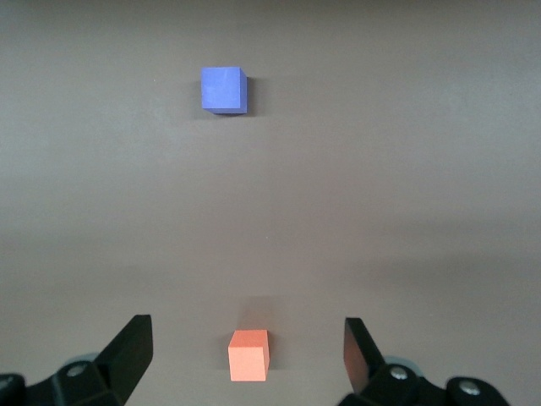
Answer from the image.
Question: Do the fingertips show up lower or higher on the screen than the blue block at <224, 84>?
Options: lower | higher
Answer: lower

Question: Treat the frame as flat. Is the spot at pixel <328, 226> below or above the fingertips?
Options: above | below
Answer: above

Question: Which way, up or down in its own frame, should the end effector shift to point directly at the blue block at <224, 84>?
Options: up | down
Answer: up

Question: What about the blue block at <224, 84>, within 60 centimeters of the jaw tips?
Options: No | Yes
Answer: Yes

